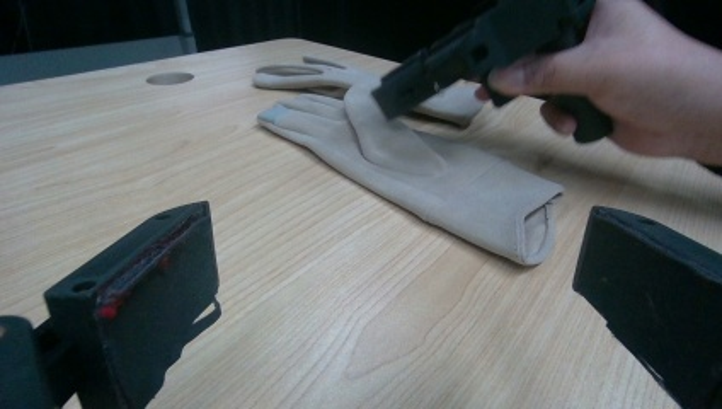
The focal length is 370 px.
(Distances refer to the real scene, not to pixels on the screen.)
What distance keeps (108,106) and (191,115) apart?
0.084 meters

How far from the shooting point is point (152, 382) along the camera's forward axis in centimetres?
6.6

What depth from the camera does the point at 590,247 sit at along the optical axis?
0.084m

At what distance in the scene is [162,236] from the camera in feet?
0.236

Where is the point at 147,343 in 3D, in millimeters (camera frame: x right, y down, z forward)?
(-37, 24, 64)

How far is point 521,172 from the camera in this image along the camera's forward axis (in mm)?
260

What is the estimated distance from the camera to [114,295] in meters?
0.057

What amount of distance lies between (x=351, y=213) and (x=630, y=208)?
7.08 inches

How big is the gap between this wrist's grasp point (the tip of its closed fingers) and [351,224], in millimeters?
101

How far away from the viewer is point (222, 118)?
1.079 feet

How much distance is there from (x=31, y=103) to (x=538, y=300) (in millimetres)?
449

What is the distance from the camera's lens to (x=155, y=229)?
74 mm

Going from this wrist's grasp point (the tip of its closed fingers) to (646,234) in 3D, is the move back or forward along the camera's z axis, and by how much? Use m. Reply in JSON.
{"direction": "back", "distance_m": 0.042}

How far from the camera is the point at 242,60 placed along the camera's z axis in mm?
489

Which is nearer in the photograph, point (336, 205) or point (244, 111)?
point (336, 205)

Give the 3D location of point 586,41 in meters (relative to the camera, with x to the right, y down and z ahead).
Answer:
(0.127, -0.092, 0.206)

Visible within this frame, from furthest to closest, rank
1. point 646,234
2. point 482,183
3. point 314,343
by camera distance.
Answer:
1. point 482,183
2. point 314,343
3. point 646,234

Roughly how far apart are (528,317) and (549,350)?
16 mm

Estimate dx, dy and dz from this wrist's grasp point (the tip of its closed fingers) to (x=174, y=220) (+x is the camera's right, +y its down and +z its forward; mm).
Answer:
(-49, -4, -36)

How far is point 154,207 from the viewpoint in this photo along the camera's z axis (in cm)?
21.8

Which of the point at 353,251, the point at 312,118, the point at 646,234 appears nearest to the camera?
the point at 646,234

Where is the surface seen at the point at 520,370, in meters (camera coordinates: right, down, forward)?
(0.061, 0.064, 0.142)

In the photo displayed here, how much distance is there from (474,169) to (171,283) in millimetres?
235

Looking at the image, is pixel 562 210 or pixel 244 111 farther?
pixel 244 111

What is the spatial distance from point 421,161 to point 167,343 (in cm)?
21.3

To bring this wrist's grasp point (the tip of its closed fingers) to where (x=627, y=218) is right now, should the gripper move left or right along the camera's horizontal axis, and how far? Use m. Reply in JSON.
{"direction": "right", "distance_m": 0.047}

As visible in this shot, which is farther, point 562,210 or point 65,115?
point 65,115
